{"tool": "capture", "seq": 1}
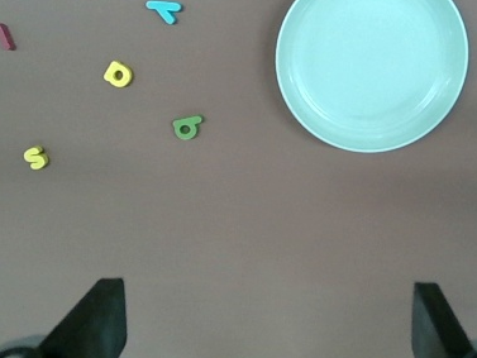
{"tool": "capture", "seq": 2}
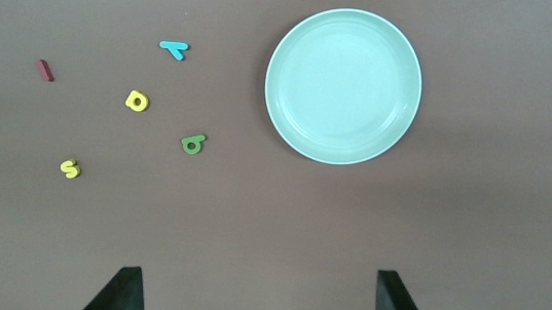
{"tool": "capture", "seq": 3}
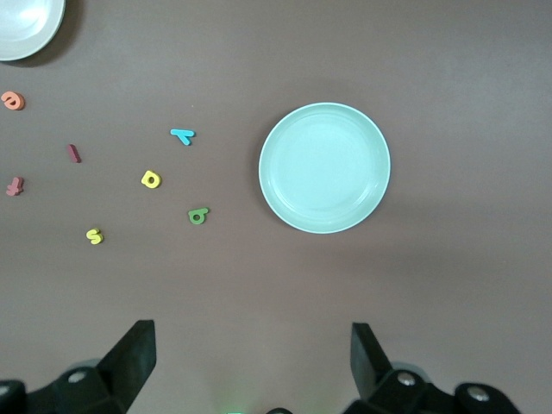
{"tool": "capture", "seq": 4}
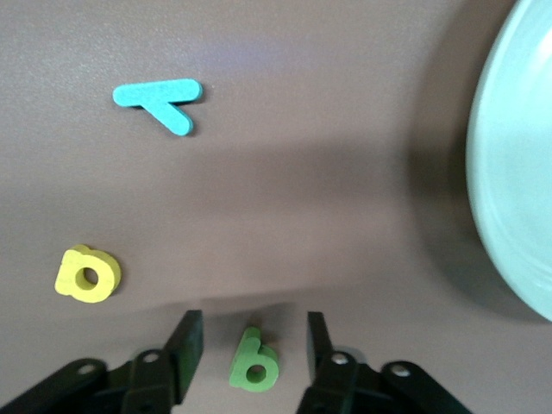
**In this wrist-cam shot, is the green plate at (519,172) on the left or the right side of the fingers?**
right

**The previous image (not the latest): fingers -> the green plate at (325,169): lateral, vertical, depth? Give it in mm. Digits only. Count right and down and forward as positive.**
(+89, -78, +371)

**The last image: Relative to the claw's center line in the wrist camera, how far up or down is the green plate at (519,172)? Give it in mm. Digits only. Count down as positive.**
-77

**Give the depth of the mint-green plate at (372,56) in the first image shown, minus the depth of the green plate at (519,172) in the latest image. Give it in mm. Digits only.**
370

